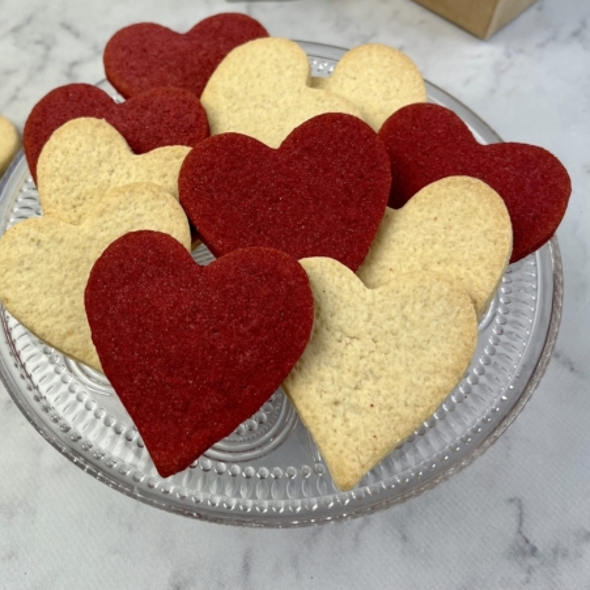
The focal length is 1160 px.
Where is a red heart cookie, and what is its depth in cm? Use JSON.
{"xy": [195, 338], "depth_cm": 39.5}
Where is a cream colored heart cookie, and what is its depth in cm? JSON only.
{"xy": [377, 363], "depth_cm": 39.8}
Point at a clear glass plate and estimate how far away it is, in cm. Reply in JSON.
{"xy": [276, 432], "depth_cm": 44.8}
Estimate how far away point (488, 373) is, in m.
0.44
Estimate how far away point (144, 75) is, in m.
0.49
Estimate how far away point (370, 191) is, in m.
0.42
